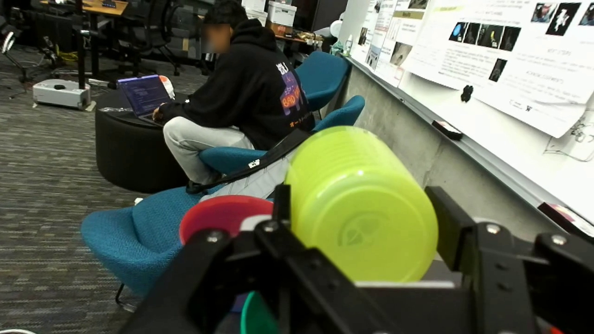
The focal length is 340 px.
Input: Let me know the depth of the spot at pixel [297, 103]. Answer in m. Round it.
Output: 1.5
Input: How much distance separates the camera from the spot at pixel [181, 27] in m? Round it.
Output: 4.5
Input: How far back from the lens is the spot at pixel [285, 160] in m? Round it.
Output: 1.1
